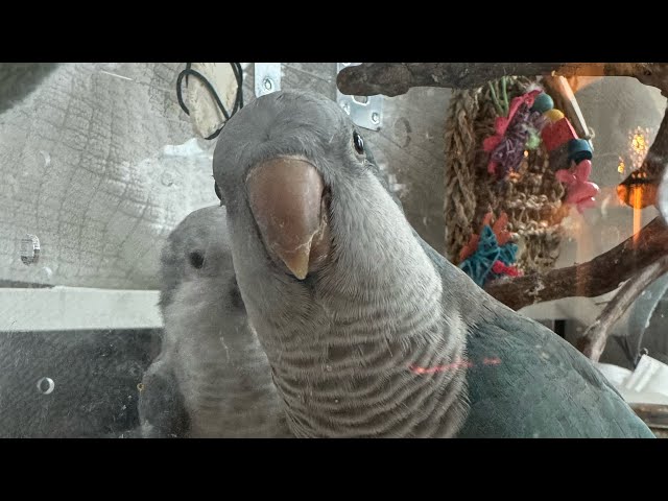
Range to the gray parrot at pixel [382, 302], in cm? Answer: 26.7 cm
